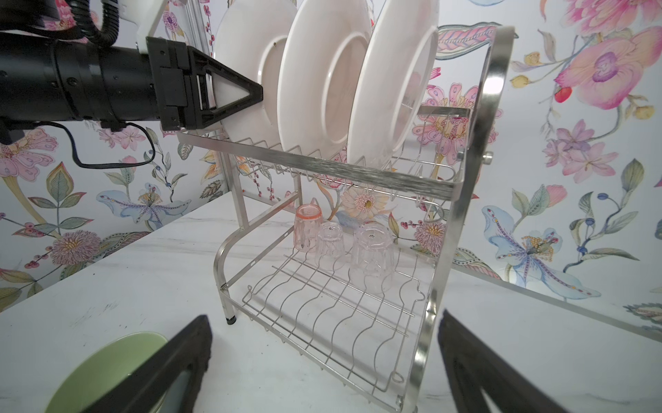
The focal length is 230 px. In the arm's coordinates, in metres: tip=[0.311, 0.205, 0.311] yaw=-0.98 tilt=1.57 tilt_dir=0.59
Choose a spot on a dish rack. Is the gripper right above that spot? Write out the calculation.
Dish rack: pixel (358, 171)
Spot straight below the gripper: below the picture
Gap right in the picture ≈ 0.027 m
Gap up in the picture ≈ 0.091 m
Picture right, in the arm's axes = (cos(yaw), sin(yaw)) = (cos(-0.98), sin(-0.98)) = (0.557, -0.830)
Picture up, in the arm's axes = (-sin(yaw), cos(yaw)) = (0.830, 0.557)
Move = gap right × picture right + gap up × picture up = 0.027 × (0.557, -0.830) + 0.091 × (0.830, 0.557) = (0.091, 0.028) m
Goal = tip + move = (0.311, 0.205) + (0.091, 0.028) = (0.402, 0.233) m
Distance to move = √(0.091² + 0.028²) = 0.095 m
Lined up (within 0.02 m)? 0.095 ≥ 0.02, so no
